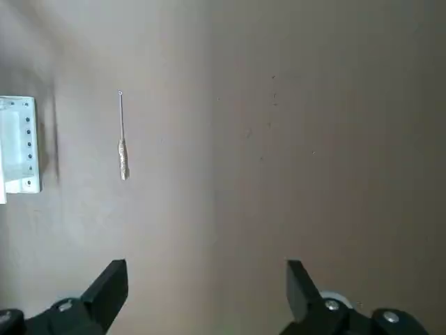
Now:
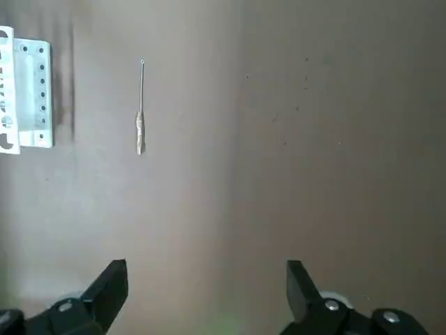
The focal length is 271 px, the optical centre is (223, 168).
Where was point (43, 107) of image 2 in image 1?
[30, 156]
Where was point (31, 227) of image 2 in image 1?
[23, 271]
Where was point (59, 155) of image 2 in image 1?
[47, 197]
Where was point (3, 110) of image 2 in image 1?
out of view
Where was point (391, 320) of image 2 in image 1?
on the gripper
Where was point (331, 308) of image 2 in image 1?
on the gripper
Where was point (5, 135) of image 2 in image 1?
out of view
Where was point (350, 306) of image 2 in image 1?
on the gripper
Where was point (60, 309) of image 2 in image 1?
on the gripper
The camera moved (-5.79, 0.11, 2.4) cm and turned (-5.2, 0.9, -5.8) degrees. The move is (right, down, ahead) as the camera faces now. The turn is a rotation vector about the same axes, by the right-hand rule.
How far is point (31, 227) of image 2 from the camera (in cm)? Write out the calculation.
In image 1: (23, 271)
Lens distortion: small
Without the rotation = (23, 271) rotated by (5.2, -0.9, 5.8) degrees = (14, 224)
Parallax in x = 14 − 31 = -17 px
Pixels from centre = 14 − 223 = -209 px
Depth = (focal length × move right − pixels from centre × move ahead) / parallax = (271 × (-5.79) − (-209) × 2.4) / (-17) = (-1569.09 − (-501.6)) / (-17) = -1067.49 / (-17) = 62.8 cm
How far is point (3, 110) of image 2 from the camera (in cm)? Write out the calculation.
In image 1: out of view, so can't triangulate
Depth ≈ 47.0 cm
